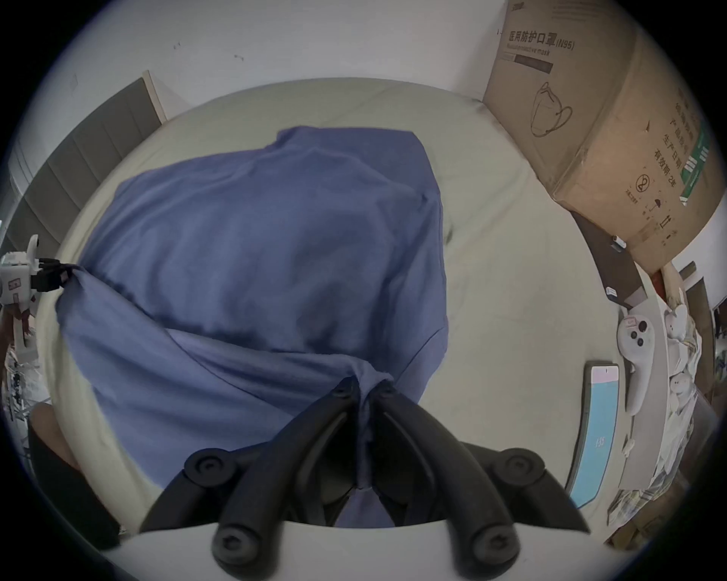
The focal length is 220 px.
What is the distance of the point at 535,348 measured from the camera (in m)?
0.13

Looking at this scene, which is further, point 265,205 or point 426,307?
point 265,205

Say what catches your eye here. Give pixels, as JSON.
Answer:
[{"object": "white controller", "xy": [638, 354]}, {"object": "phone", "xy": [597, 432]}]

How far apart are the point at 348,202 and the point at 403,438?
0.558 feet

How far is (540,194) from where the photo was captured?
0.23 meters

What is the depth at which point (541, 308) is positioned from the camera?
0.15 m

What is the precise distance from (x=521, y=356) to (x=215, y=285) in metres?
0.24

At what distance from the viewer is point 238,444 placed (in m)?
0.10

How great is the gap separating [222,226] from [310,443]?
7.31 inches

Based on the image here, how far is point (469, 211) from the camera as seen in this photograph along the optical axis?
0.620ft

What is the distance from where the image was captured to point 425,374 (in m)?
0.12

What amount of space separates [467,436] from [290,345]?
0.422 ft

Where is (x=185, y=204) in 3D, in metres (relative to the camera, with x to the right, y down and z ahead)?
(-0.198, -0.096, 0.173)

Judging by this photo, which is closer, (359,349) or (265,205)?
(359,349)

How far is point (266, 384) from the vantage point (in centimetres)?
11.5

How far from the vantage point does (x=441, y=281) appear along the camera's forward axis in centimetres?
14.0

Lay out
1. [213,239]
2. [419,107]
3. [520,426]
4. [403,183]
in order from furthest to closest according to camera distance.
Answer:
[419,107]
[403,183]
[213,239]
[520,426]

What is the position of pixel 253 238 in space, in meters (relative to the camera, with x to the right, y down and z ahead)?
(-0.090, -0.043, 0.159)
